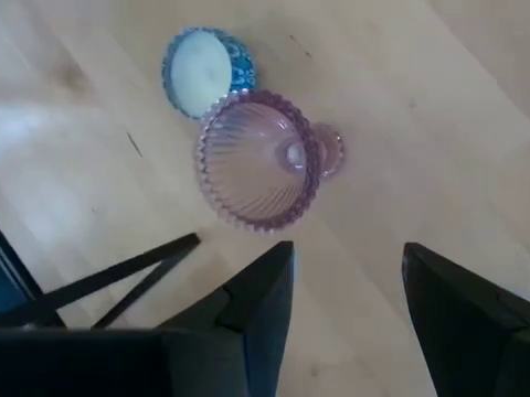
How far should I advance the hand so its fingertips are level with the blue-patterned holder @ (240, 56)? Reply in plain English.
To be level with the blue-patterned holder @ (240, 56), the gripper must still advance 0.153 meters.
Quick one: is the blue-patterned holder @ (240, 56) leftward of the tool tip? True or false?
true
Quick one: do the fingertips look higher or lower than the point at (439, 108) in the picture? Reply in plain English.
The fingertips are lower in the picture.
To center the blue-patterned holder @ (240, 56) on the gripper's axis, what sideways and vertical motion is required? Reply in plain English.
Aligning the claw with the blue-patterned holder @ (240, 56) in the gripper's frame takes 0.062 meters left and 0.060 meters up.
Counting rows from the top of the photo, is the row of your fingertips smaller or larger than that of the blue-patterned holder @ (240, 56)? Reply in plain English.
The row number is larger for the fingertips.
